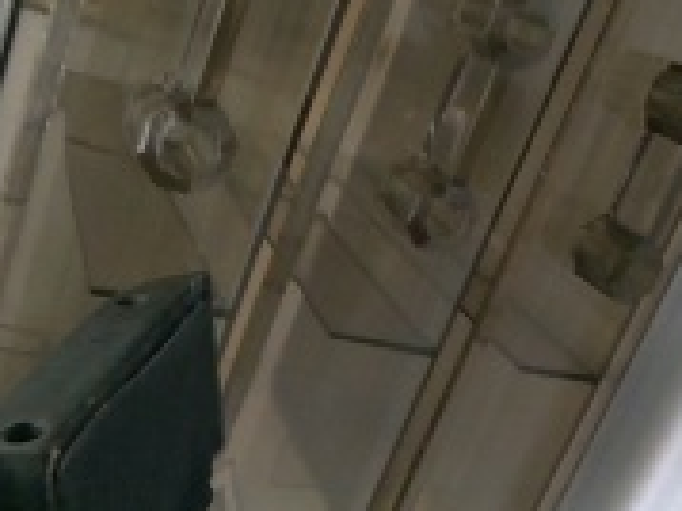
**Point x=47, y=265 closer than 5 cm to the lens? (Y/N)**
N.

**Find the depth of the smoked plastic drawer box @ x=398, y=192. I need it in cm. Number only.**
11.3

**How far is point x=417, y=9 to the smoked plastic drawer box @ x=398, y=192 (cm)? Number only.**
2.4

